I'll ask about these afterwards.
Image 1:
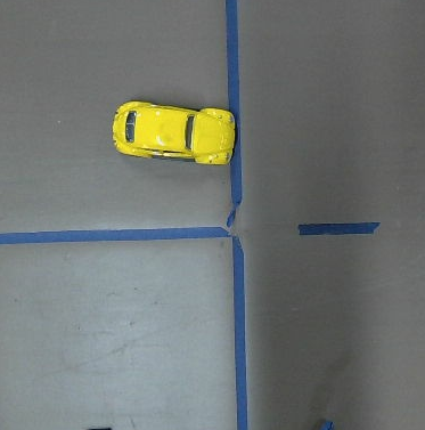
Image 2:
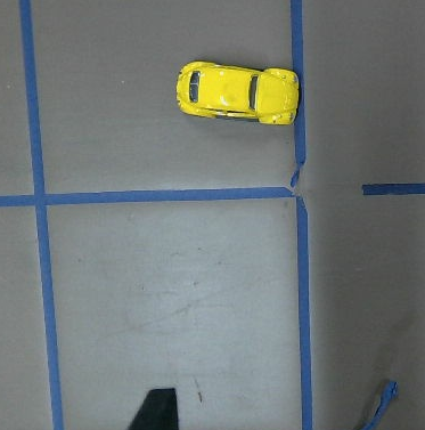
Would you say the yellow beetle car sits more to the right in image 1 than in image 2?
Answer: No
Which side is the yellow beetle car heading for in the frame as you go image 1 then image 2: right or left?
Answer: Right
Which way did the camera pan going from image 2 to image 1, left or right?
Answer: Right
